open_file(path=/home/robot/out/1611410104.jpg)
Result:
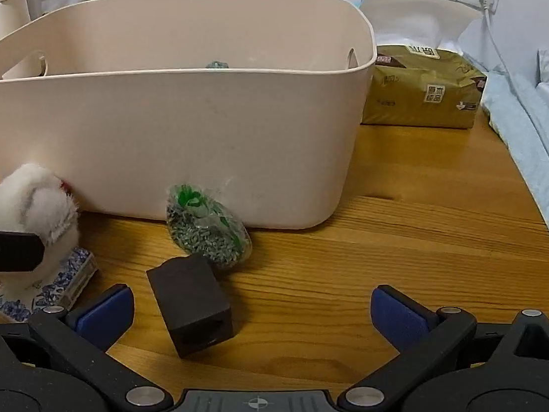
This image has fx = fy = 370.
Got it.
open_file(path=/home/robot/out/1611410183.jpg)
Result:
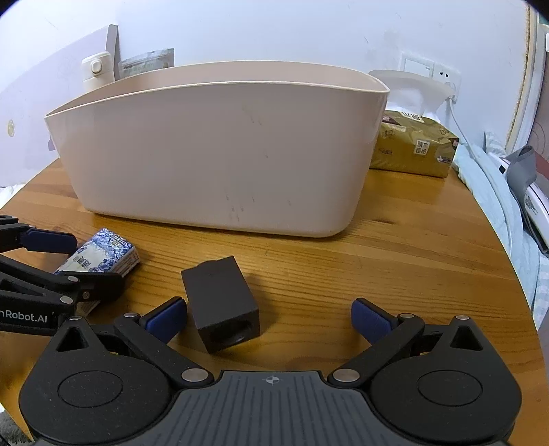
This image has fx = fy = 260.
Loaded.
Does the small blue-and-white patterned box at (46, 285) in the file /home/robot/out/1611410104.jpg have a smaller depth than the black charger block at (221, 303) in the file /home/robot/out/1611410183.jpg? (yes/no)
No.
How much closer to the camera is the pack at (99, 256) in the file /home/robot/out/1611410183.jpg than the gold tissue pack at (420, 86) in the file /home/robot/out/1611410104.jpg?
162 millimeters.
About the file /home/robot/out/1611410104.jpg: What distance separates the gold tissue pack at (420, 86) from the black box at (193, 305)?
284 millimeters.
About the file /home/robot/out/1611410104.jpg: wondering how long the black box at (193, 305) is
51 millimeters.
